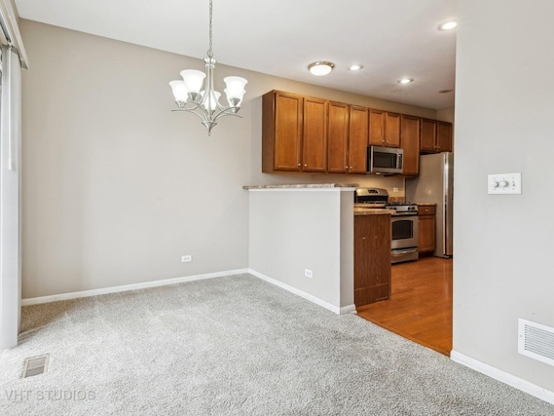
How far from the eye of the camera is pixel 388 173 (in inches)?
220

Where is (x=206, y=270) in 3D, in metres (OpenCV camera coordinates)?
(-0.88, 0.78, 4.13)

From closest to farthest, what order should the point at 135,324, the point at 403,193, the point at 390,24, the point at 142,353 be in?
the point at 142,353 < the point at 135,324 < the point at 390,24 < the point at 403,193

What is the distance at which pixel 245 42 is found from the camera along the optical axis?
139 inches

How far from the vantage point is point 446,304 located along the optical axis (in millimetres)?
3275

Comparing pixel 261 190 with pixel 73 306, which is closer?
pixel 73 306

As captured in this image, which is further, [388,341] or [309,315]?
[309,315]

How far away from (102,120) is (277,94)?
2.10 m

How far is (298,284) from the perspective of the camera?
351 centimetres

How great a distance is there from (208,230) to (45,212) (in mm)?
1715

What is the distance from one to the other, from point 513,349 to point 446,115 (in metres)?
5.52

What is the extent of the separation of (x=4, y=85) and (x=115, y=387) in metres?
2.11

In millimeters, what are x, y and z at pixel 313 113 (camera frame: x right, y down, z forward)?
(498, -1313, 4621)

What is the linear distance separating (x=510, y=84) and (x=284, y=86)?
3.25 m

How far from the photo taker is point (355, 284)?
10.4 ft

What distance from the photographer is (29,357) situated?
6.96ft

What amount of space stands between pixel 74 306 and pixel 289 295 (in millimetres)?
2081

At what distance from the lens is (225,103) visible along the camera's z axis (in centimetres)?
417

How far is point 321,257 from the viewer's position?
3178 mm

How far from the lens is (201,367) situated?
2031 millimetres

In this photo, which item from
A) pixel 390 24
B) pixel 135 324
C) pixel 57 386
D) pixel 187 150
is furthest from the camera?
pixel 187 150

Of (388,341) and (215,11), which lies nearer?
(388,341)

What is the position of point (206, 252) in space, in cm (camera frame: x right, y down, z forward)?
(-88, 56, 411)
